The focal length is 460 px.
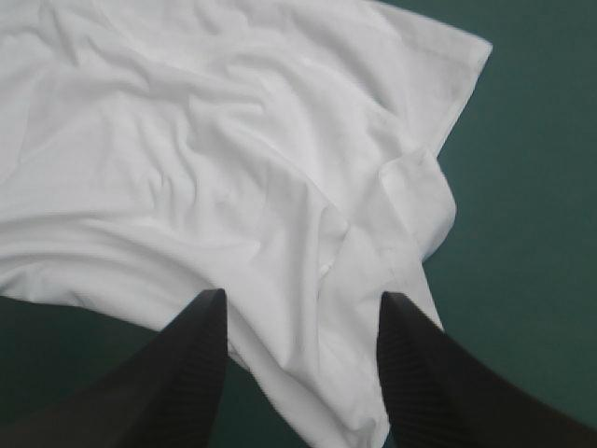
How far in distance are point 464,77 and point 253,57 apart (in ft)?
0.550

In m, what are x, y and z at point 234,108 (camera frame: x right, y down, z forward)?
(-0.052, -0.077, 0.380)

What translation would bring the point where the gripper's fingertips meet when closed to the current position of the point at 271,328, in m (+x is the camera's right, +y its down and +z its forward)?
(-0.019, 0.054, 0.194)

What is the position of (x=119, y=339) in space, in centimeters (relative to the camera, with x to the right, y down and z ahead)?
(-14.2, 10.9, 37.1)

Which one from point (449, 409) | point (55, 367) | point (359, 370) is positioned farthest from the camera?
point (55, 367)

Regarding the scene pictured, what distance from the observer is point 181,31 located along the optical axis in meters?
0.401

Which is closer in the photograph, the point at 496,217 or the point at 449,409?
the point at 449,409

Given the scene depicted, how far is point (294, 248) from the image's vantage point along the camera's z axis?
1.084 feet

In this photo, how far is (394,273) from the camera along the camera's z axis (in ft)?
1.026

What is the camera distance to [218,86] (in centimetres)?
38.5

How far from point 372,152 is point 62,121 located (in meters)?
0.272

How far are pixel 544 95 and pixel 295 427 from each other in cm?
29.2

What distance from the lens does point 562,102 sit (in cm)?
33.1

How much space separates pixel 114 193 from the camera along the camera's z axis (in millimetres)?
389

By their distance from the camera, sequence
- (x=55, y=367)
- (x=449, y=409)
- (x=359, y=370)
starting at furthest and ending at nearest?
(x=55, y=367), (x=359, y=370), (x=449, y=409)

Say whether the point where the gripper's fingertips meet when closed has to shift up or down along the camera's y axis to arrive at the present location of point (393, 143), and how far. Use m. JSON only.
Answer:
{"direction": "up", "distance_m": 0.077}

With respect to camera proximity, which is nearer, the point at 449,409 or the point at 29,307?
the point at 449,409

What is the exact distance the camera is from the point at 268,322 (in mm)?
319

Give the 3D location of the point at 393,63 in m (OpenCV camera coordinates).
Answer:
(0.074, -0.108, 0.360)

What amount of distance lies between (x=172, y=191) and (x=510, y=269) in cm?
26.4

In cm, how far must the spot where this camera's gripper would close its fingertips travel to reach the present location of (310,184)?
21.8

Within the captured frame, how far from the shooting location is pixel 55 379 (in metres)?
0.376

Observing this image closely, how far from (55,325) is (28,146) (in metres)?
0.159

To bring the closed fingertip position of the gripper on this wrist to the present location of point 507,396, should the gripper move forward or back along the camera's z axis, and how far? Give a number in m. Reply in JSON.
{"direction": "back", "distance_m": 0.048}

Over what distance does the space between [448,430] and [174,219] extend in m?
0.330

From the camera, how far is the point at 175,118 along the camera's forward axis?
39.0 cm

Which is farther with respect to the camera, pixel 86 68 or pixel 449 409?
pixel 86 68
